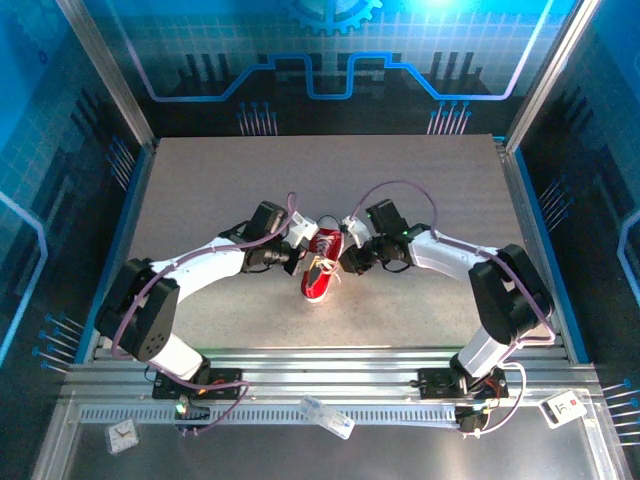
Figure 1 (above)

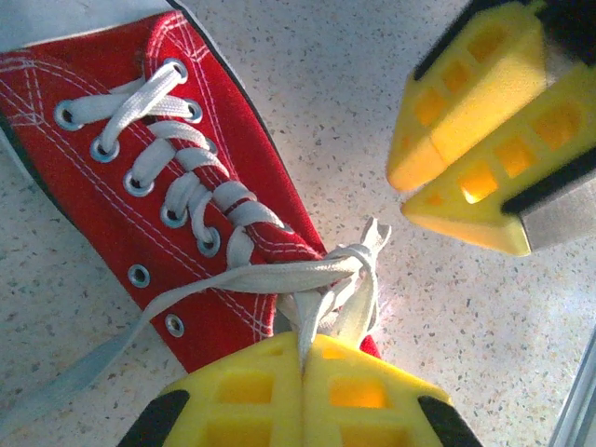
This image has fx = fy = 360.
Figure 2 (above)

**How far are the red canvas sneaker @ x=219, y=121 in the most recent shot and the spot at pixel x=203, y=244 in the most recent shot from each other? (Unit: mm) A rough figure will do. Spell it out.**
Fifty-six millimetres.

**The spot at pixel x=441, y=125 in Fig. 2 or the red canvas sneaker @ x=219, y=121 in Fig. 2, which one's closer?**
The spot at pixel x=441, y=125 in Fig. 2.

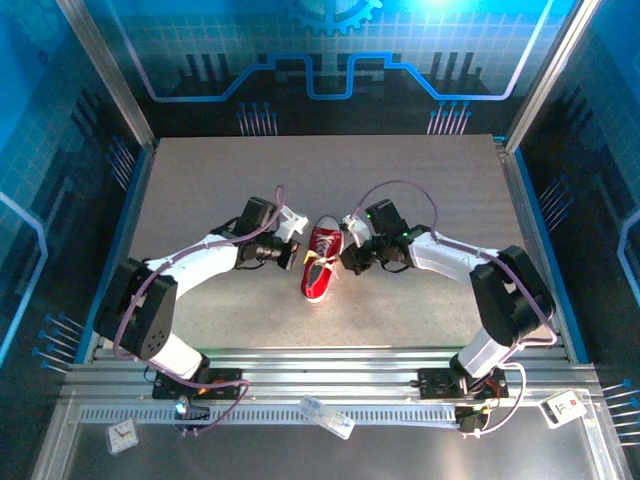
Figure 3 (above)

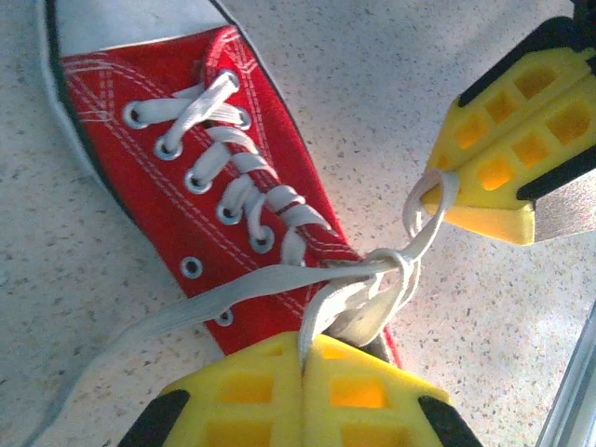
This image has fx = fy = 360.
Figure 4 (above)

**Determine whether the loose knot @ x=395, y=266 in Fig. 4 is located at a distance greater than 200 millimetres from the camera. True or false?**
False.

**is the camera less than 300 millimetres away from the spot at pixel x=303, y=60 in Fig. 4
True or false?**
True.

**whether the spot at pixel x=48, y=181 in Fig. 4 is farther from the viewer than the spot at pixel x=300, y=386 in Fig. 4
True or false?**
True.

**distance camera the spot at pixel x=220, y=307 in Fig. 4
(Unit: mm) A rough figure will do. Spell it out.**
One hundred eighteen millimetres.

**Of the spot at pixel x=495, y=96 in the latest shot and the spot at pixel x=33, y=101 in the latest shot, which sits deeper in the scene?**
The spot at pixel x=33, y=101 in the latest shot.

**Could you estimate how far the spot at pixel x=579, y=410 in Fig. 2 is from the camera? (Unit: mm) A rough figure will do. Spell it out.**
Two hundred thirty-six millimetres.

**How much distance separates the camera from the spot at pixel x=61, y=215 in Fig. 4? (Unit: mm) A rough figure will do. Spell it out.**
One hundred forty-seven millimetres.

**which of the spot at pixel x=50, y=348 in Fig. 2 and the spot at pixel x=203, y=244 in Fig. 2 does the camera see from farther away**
The spot at pixel x=50, y=348 in Fig. 2.

